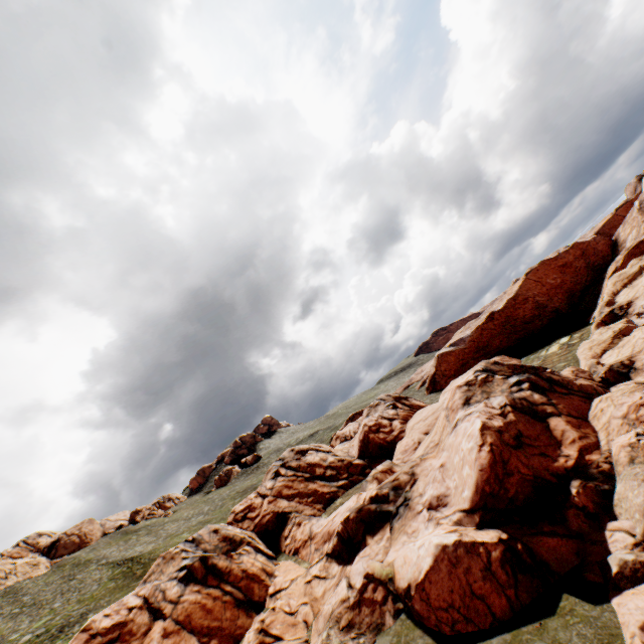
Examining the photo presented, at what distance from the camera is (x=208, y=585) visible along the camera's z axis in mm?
22859

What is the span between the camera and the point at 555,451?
650 inches

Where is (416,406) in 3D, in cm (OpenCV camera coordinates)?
(1347, 1203, 4609)

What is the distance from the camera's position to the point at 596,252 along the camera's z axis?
2254 inches

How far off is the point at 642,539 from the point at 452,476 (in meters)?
9.02

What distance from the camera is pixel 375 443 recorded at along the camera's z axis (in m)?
39.5

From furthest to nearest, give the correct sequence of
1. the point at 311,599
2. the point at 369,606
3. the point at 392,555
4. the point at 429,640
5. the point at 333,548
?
the point at 333,548 → the point at 311,599 → the point at 392,555 → the point at 369,606 → the point at 429,640

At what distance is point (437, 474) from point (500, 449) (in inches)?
234

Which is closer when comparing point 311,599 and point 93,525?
point 311,599

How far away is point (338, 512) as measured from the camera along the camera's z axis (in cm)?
2683

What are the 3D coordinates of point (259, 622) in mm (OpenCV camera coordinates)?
(-3729, 17811, 19094)

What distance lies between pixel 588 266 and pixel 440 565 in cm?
6191

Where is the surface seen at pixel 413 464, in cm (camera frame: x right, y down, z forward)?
(711, 1112, 2516)

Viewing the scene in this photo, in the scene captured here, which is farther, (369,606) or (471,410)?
(471,410)

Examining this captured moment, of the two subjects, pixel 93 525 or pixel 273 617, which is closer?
pixel 273 617

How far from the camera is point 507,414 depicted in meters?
19.1

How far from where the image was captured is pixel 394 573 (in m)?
17.0

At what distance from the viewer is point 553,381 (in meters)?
21.5

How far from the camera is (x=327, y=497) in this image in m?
34.7

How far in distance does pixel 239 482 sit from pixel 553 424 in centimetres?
6822

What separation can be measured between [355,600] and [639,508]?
13.5 meters

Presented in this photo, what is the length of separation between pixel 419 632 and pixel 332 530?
1154 centimetres

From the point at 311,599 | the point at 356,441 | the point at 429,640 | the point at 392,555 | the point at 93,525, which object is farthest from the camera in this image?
the point at 93,525
